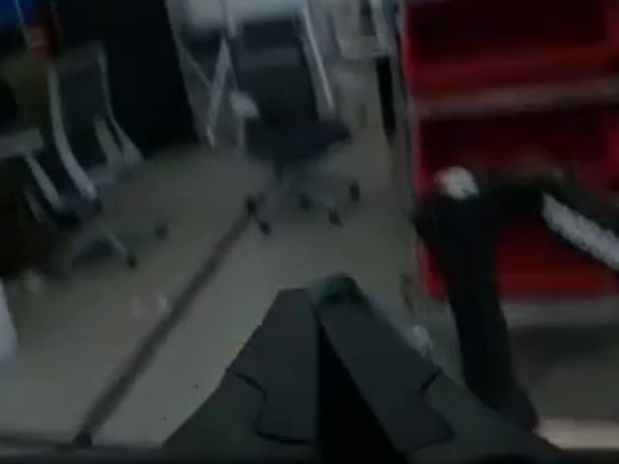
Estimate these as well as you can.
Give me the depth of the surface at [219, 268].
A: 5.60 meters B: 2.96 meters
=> B: 2.96 meters
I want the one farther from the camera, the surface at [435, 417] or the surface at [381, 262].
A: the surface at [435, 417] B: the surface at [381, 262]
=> B: the surface at [381, 262]
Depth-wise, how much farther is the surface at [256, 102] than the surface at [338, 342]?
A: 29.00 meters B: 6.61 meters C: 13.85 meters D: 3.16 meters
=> D: 3.16 meters
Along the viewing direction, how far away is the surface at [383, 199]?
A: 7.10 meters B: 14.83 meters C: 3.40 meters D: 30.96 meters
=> C: 3.40 meters
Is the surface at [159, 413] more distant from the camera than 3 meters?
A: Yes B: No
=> B: No
